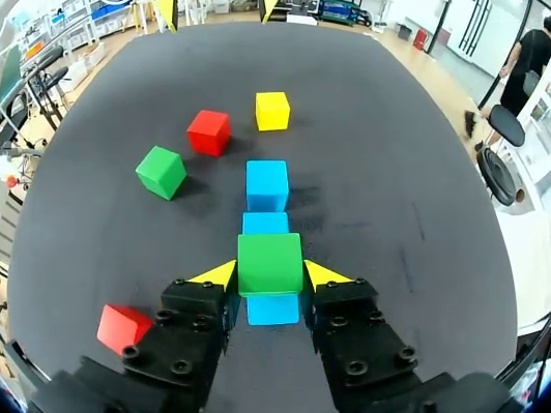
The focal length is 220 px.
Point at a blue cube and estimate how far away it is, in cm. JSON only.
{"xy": [267, 188], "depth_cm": 15.5}
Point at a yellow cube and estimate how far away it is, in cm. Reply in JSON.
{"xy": [272, 108], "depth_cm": 20.6}
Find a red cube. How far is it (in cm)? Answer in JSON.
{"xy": [207, 131], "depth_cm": 18.1}
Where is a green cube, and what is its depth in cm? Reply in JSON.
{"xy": [269, 264], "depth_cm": 9.3}
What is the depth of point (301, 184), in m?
0.19
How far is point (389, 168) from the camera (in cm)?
21.4
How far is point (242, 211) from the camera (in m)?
0.17
